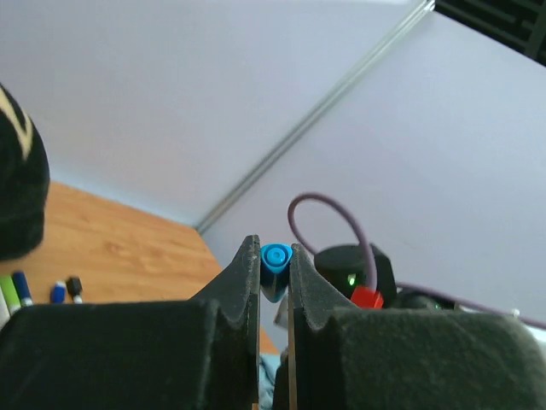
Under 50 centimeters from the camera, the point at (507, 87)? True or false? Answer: False.
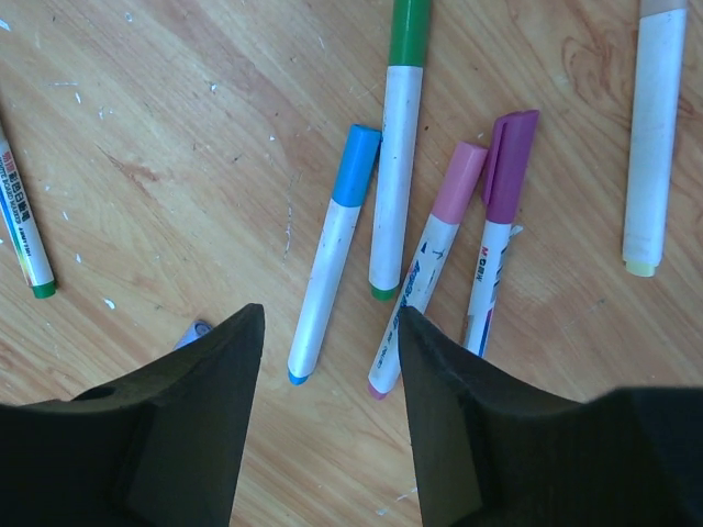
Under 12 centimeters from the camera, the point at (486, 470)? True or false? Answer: True.
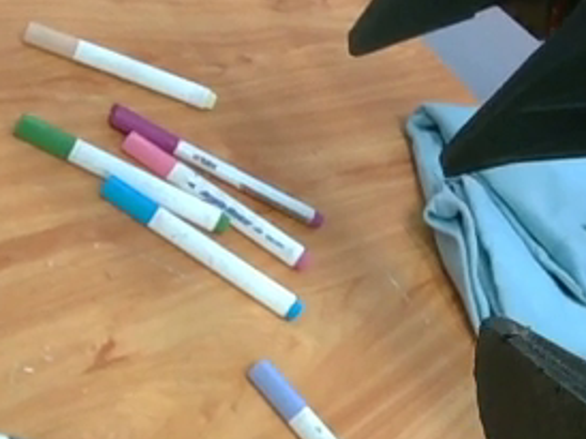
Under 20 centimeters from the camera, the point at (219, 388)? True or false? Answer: False.
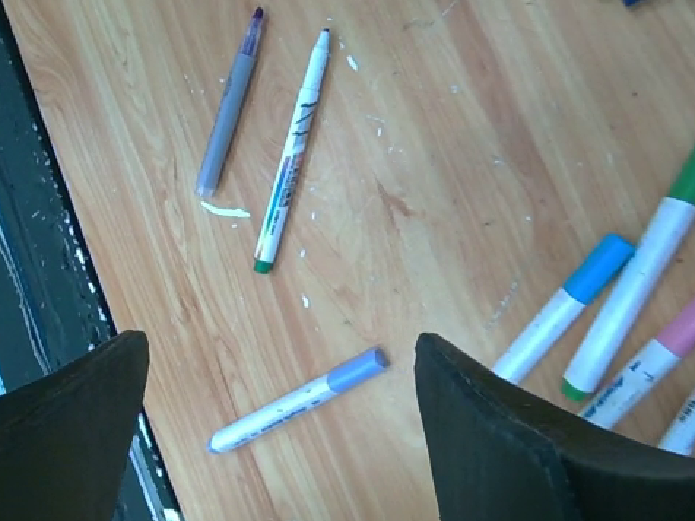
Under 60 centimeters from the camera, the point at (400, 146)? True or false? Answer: True.
